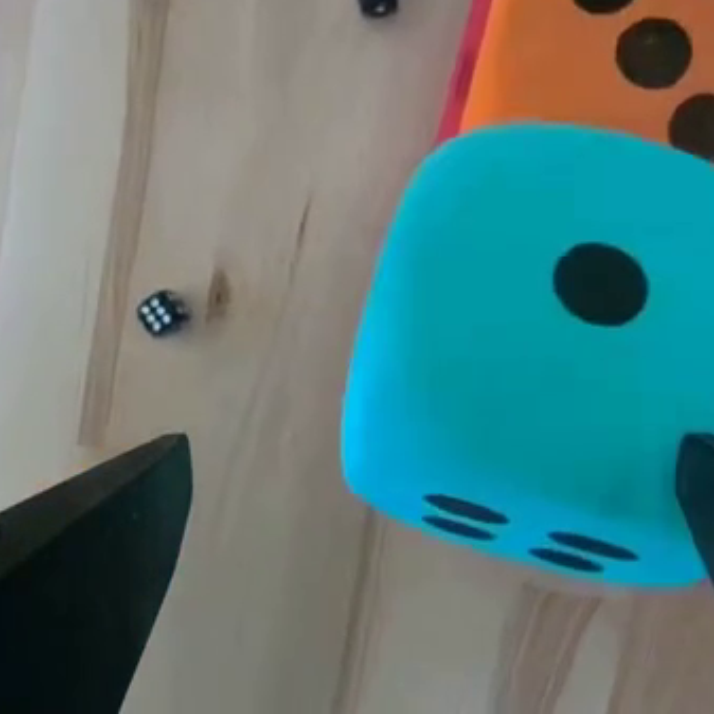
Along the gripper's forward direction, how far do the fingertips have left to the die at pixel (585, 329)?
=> Roughly 1.1 centimeters.
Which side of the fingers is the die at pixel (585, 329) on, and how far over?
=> 2.5 centimeters right or so.
